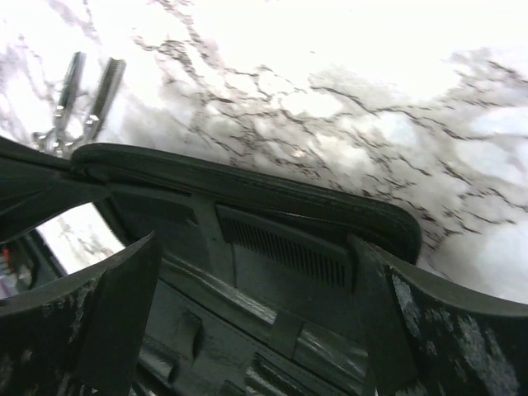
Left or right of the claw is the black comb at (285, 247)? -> right
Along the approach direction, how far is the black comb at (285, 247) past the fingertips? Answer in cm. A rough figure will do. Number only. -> 1
